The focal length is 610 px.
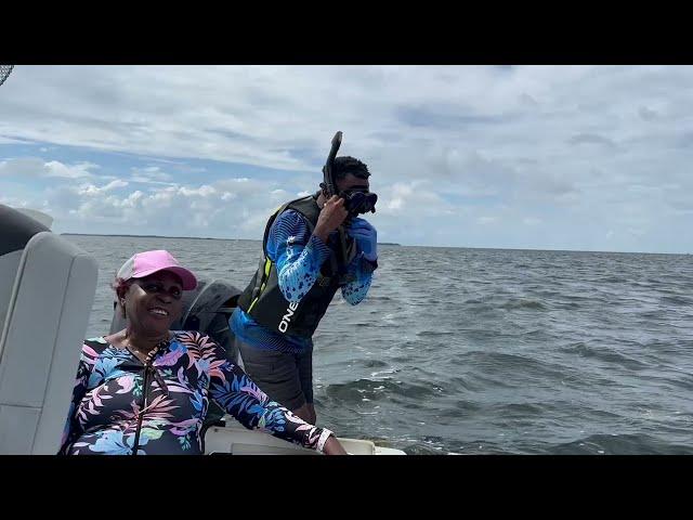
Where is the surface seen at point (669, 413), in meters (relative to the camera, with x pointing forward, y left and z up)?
(6.18, -3.25, -1.54)

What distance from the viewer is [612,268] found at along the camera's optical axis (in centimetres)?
4344

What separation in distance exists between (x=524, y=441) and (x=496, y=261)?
42.8m

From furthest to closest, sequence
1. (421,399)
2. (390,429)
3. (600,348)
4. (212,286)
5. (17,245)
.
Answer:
(600,348), (421,399), (390,429), (212,286), (17,245)

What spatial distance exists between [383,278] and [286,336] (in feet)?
62.2

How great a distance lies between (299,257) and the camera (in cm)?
264

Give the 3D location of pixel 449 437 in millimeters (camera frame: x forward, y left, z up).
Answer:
(5055, -850, -1456)

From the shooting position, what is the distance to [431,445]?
4773 mm

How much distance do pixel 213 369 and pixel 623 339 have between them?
9736mm

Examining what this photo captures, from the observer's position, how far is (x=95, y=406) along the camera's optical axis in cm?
189

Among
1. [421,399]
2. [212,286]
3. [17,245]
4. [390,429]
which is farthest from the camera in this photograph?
[421,399]

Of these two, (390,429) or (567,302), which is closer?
(390,429)

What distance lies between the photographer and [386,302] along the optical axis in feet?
48.5

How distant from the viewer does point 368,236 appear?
9.73 feet

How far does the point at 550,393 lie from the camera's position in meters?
6.68

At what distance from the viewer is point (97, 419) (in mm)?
1891

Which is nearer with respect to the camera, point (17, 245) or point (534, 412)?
point (17, 245)

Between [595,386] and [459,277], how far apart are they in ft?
55.6

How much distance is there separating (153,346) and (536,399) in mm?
5205

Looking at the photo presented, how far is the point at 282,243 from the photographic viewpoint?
9.02 ft

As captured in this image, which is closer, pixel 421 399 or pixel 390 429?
pixel 390 429

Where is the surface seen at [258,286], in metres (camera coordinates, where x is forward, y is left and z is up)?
(2.89, 0.42, -0.12)

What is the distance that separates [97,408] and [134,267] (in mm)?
462
